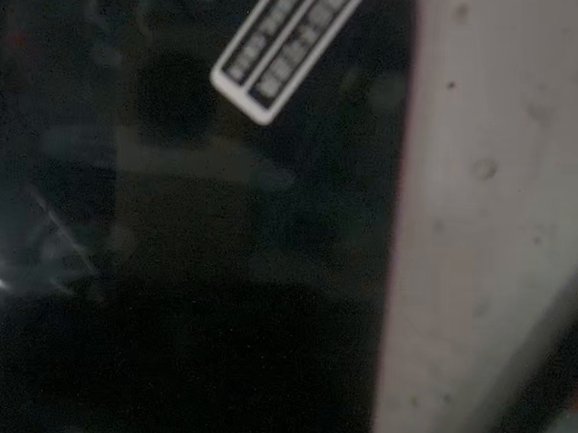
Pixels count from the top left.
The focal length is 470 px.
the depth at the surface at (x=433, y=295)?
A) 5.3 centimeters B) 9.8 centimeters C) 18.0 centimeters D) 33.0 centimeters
B) 9.8 centimeters
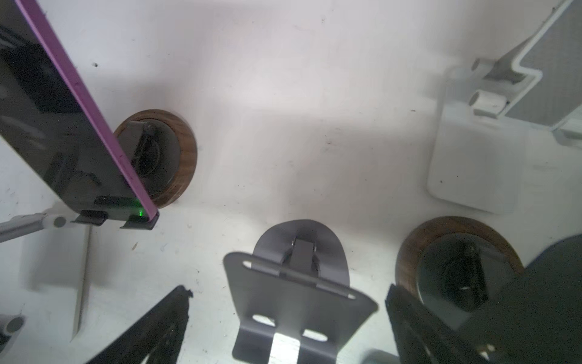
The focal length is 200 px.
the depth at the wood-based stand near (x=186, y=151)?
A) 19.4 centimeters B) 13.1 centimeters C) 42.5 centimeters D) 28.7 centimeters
A) 19.4 centimeters
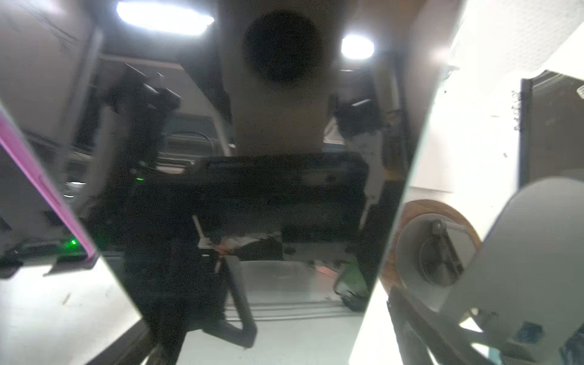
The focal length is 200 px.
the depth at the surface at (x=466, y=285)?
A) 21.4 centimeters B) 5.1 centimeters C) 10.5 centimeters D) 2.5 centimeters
C) 10.5 centimeters
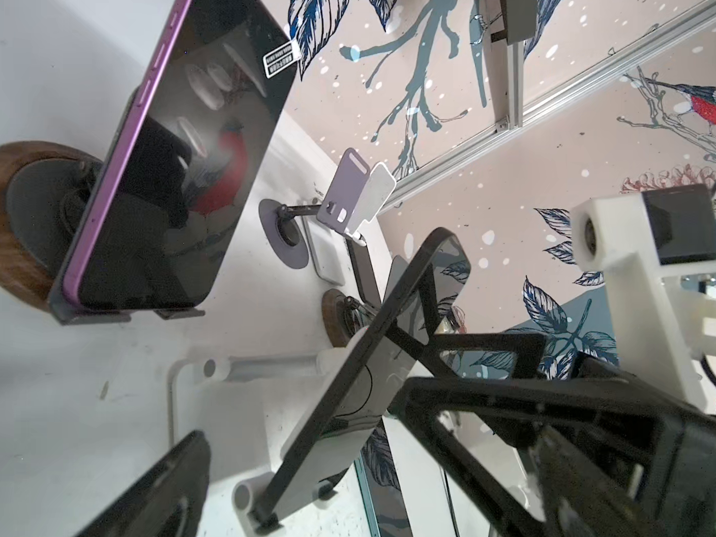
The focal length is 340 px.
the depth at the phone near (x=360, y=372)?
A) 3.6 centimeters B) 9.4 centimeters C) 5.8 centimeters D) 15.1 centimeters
D) 15.1 centimeters
